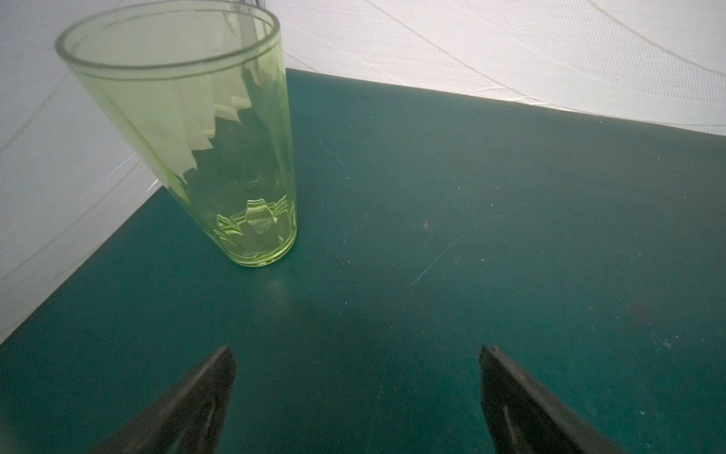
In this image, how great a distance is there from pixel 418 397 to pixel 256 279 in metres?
0.128

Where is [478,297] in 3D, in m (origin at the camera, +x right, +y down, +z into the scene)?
(0.085, 0.052, 0.182)

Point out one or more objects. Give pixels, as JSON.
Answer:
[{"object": "green glass", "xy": [197, 137]}]

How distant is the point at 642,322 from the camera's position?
0.174 m

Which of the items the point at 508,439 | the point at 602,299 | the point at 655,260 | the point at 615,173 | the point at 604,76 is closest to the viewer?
the point at 508,439

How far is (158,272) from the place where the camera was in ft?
0.606

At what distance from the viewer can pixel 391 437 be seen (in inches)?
5.25

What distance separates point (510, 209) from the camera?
0.235m

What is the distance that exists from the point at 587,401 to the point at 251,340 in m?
0.201

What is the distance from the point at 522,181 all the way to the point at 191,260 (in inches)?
12.08

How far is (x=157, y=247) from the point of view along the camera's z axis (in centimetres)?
19.7

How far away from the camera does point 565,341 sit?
6.52 inches

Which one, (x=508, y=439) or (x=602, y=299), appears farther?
(x=602, y=299)

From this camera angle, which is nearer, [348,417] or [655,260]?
[348,417]

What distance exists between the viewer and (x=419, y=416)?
13.9 centimetres

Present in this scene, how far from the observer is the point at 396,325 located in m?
0.168

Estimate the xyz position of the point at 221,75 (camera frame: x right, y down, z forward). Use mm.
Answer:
(-54, -53, 99)

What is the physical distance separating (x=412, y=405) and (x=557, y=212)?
207mm
